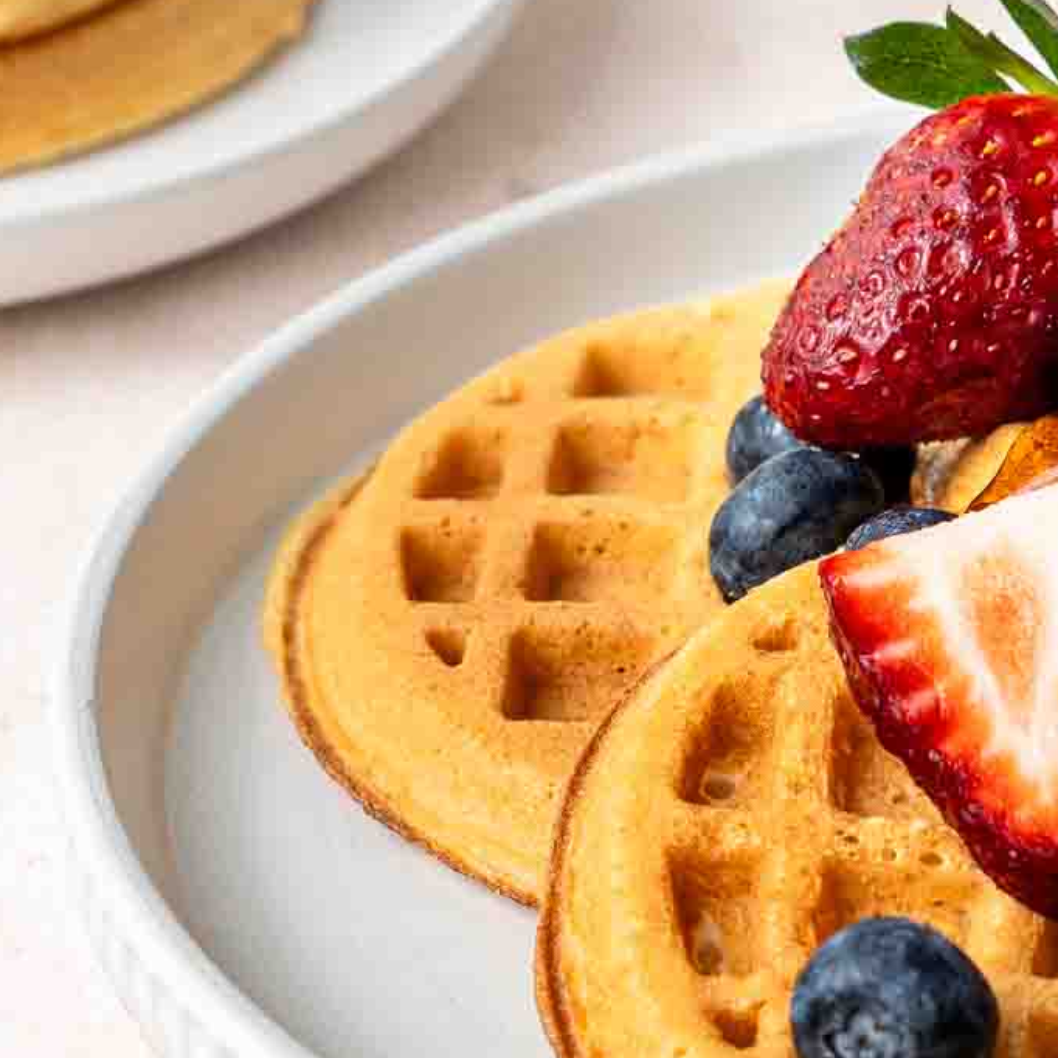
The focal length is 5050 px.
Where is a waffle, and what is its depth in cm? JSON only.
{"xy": [511, 577], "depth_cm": 42.8}
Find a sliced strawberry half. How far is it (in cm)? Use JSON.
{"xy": [1033, 681], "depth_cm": 37.9}
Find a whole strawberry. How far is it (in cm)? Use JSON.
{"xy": [979, 239], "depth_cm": 40.7}
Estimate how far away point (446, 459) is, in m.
0.45
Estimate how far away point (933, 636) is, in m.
0.38
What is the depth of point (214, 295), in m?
0.51
